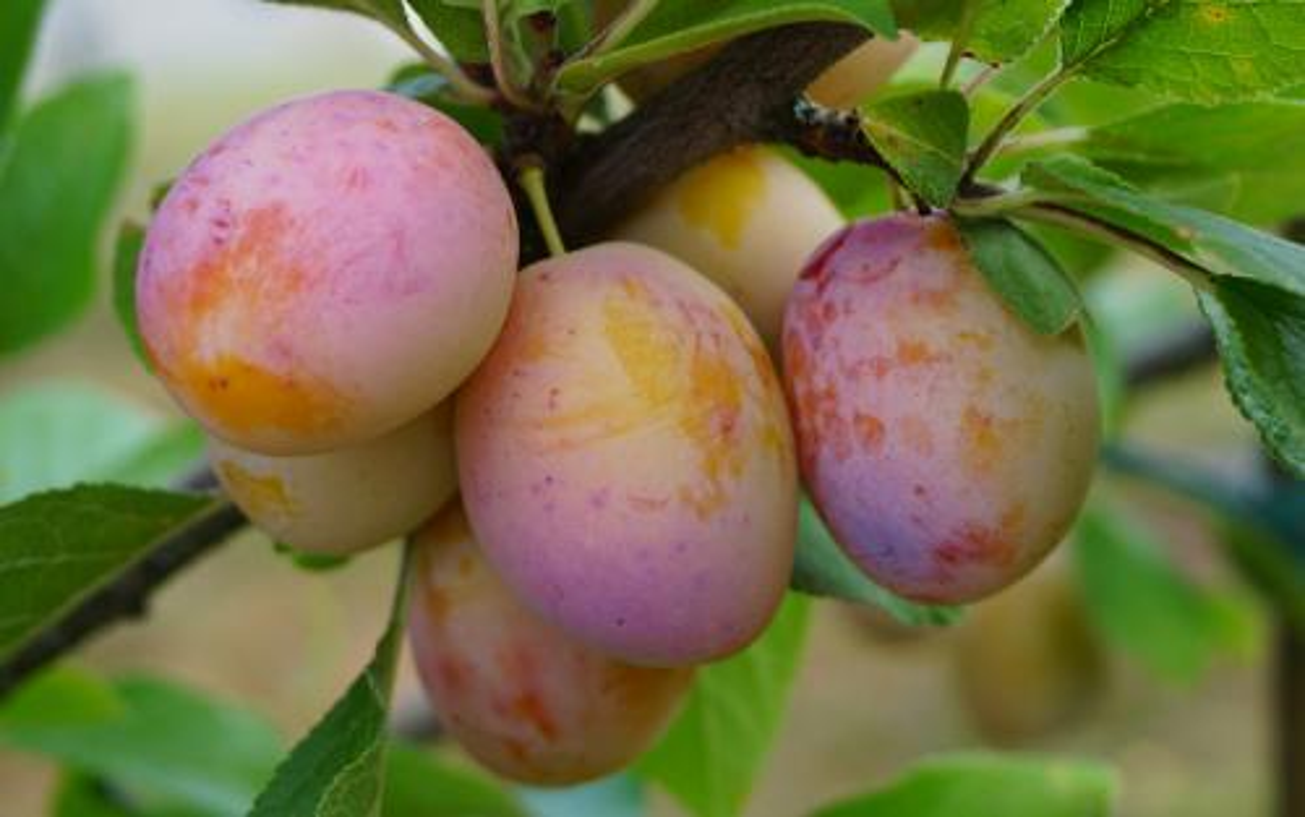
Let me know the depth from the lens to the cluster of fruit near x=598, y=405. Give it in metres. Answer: Depth: 0.310 metres.
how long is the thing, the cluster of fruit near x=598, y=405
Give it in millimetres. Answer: Best guess, 112 millimetres.
